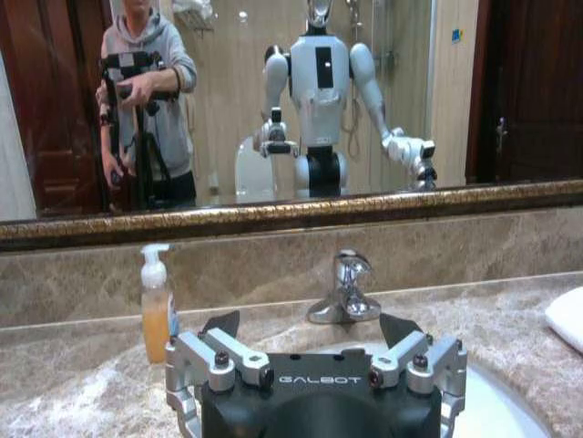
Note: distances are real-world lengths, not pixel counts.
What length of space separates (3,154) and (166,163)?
450mm

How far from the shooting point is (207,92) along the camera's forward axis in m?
1.832

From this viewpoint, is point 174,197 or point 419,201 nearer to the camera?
point 419,201

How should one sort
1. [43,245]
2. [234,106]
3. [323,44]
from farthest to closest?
[234,106], [323,44], [43,245]

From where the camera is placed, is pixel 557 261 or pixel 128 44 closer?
pixel 557 261

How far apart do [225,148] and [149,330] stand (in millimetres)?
1572

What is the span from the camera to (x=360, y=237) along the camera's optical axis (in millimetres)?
537

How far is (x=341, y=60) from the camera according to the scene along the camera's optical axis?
0.768m

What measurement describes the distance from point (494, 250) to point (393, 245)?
205 millimetres

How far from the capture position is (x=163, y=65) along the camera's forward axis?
0.914 metres

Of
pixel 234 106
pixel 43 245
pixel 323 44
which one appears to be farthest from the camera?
pixel 234 106

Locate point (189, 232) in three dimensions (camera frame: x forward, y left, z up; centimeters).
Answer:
(50.1, 17.8, -1.7)

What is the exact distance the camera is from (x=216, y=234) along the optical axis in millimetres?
510

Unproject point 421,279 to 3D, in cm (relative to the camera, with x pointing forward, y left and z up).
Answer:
(57.2, -24.9, -8.9)

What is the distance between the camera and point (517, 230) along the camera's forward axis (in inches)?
22.05

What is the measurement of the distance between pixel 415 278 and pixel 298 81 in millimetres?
464

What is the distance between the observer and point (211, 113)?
1851 millimetres

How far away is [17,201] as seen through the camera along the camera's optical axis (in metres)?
0.932

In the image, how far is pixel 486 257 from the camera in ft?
1.863

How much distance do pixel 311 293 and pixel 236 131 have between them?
1.488 meters

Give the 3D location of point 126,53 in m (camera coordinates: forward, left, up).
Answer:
(0.903, 0.515, 0.380)

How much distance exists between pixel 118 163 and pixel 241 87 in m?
1.064

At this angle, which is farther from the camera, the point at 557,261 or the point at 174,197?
the point at 174,197
